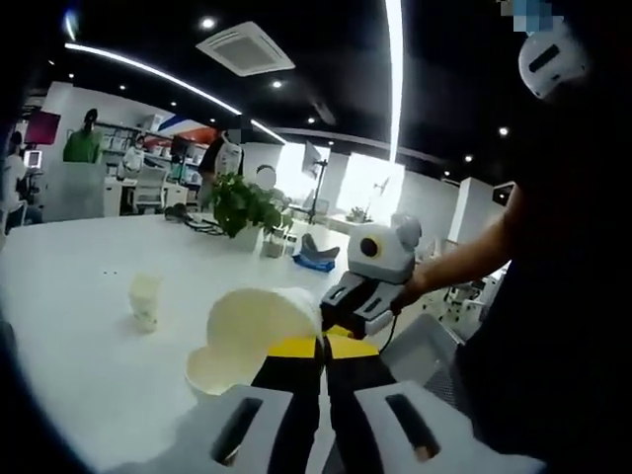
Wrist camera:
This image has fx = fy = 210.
What's the depth to the point at (290,188), in m? Digits only. -> 5.77
Need the closer of the potted plant seen at (242,205) and the cup seen at (261,324) to the camera. -> cup
What depth would a depth sensor at the camera report for the point at (168,145), in m? Digits only. -> 3.85
Need depth of the point at (400,181) from the camera. Measure in m. Digits only. -> 5.31
